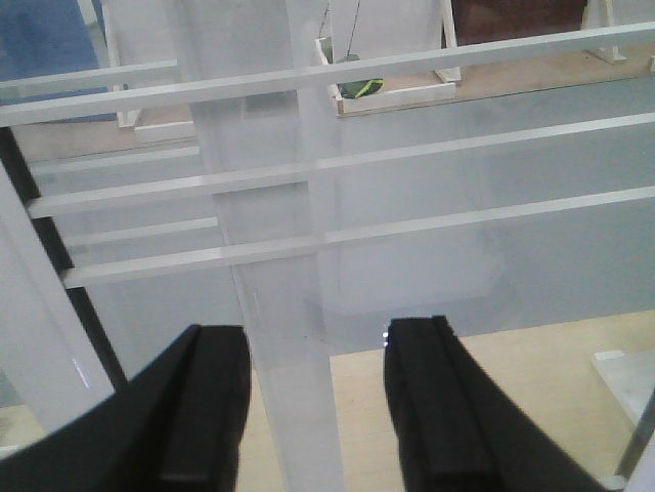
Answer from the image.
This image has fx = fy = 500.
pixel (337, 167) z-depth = 363 mm
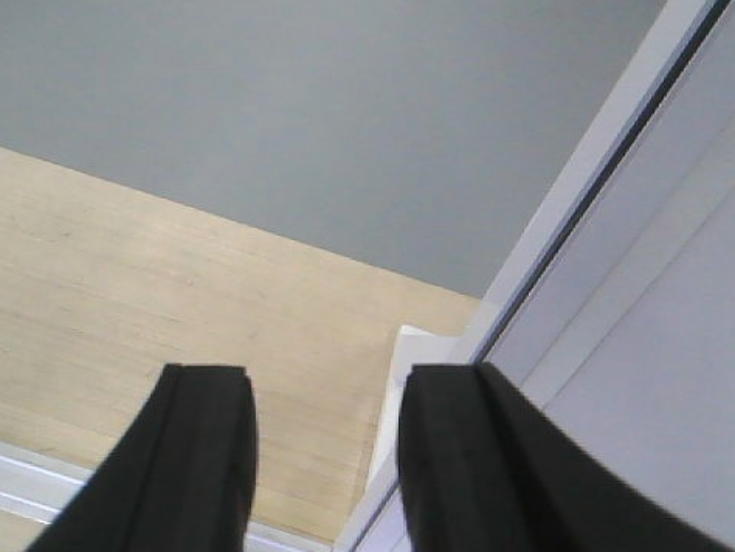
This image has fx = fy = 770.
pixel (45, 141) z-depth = 1425 mm
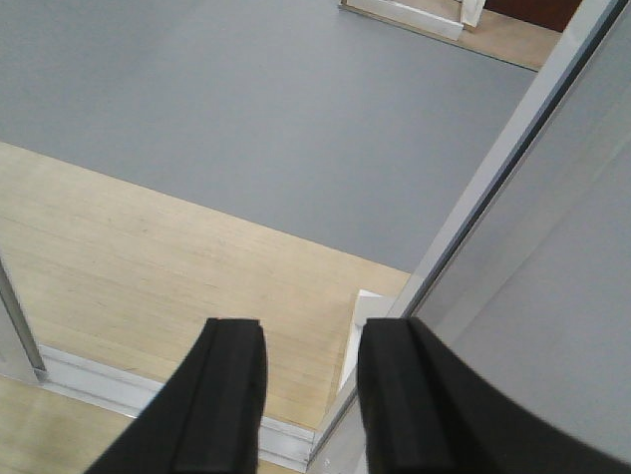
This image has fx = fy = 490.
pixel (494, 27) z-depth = 2610 mm
